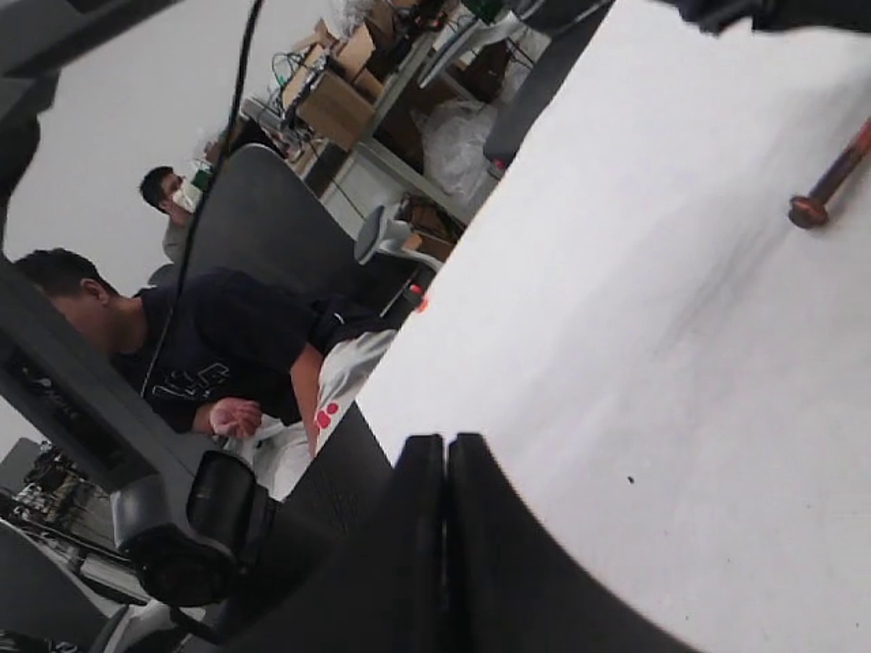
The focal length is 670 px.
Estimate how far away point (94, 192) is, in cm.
324.8
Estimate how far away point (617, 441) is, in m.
0.368
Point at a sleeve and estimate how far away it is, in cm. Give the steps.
Position in the image: (249, 320)
Endpoints: (196, 300), (306, 342)
Span in pixels = sqrt((306 - 196)^2 + (342 - 300)^2) = 118 px
Actual span: about 23.7 cm
Distance from the camera = focal length * actual span / span in pixels = 670 * 23.7 / 118 = 134.6 cm
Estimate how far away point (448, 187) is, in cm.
247.2
